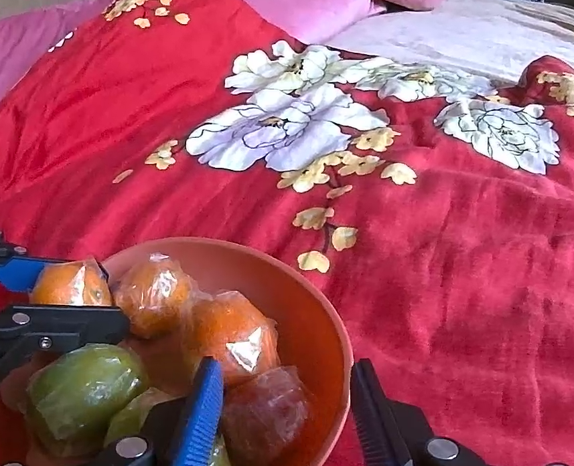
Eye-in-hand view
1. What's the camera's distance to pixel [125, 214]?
~0.251 m
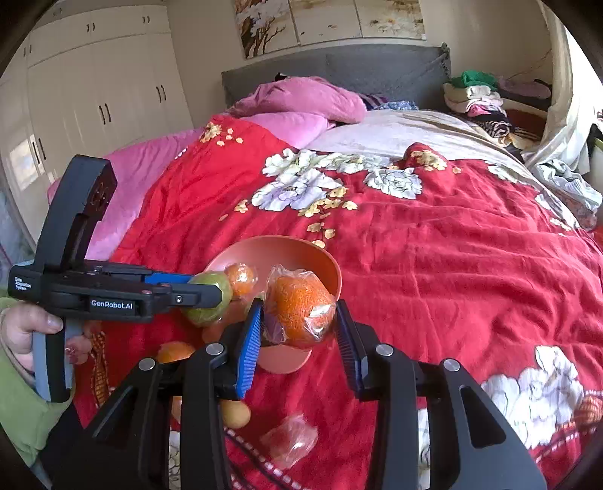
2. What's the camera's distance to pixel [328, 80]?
~1.570 m
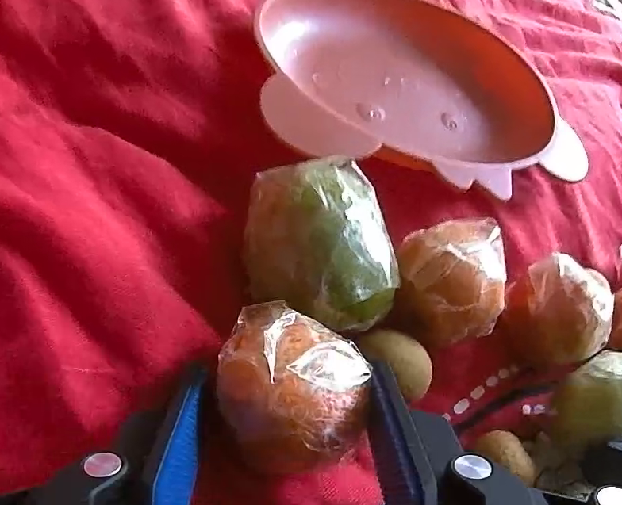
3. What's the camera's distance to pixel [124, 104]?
~0.171 m
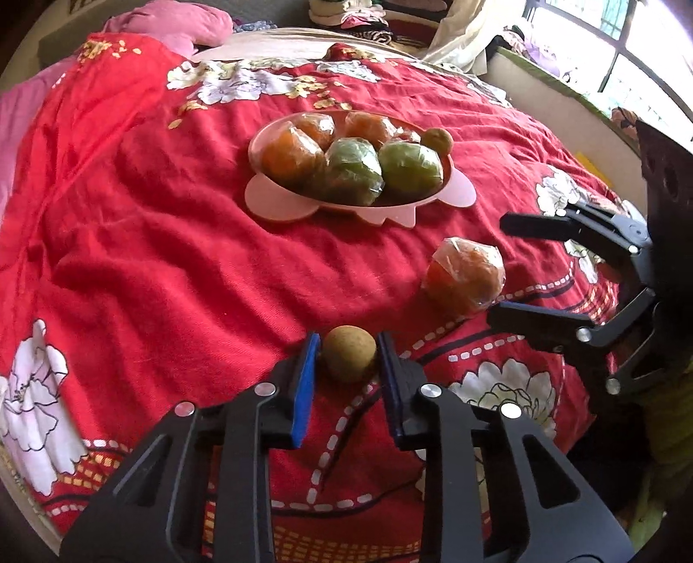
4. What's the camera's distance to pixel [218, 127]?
~0.187 m
